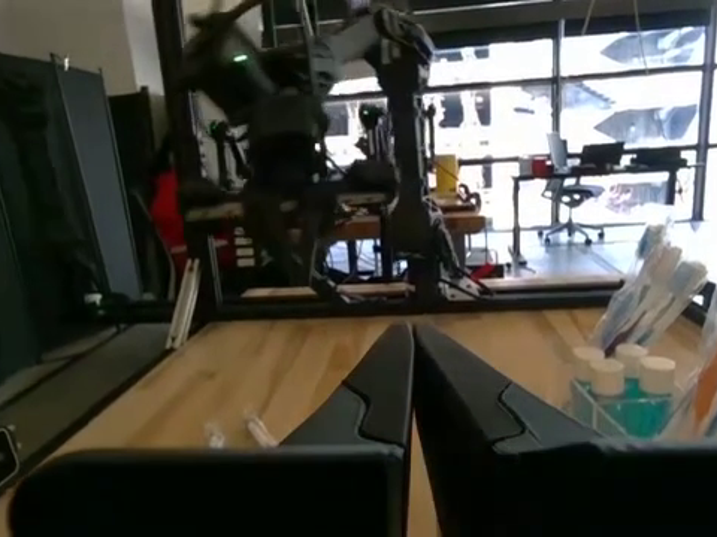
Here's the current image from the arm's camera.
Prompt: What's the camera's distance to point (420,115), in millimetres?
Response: 688 mm.

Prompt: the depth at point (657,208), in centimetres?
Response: 374.2 cm.

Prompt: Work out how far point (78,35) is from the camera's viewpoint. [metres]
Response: 3.223 m.

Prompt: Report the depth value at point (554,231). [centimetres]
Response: 393.7 cm.

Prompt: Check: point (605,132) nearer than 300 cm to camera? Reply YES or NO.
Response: NO.

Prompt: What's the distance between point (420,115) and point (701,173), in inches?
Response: 164.6 in.

